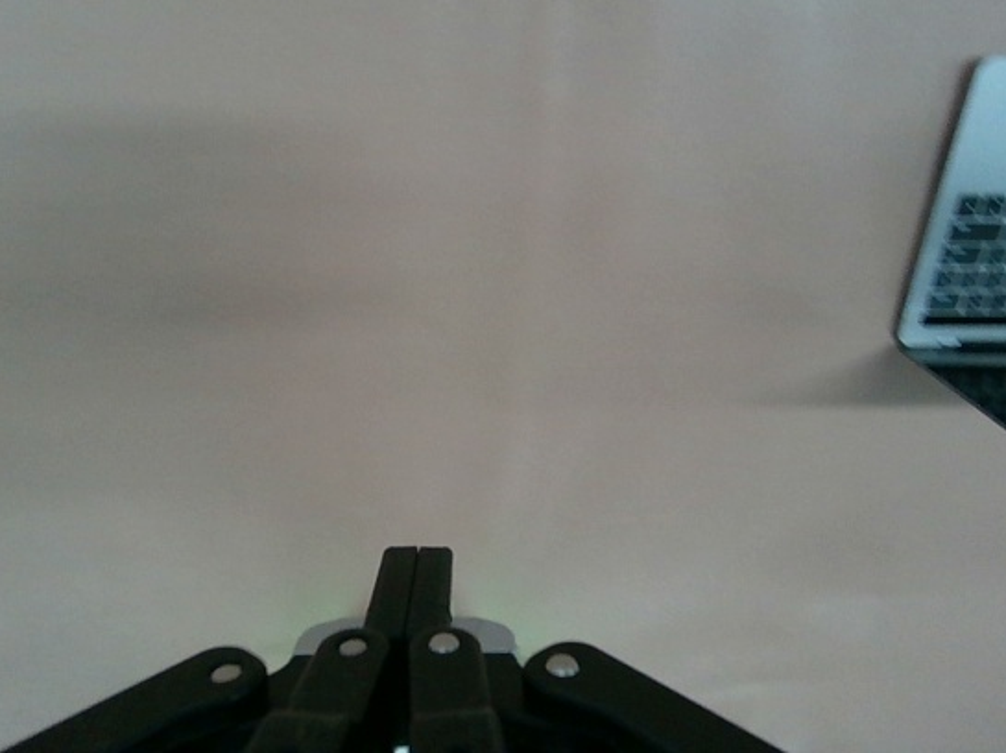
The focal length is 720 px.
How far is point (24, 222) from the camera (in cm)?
49.5
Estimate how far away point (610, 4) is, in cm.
45.0
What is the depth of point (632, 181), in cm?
49.6
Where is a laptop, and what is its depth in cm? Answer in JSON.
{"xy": [971, 320], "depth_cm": 54.3}
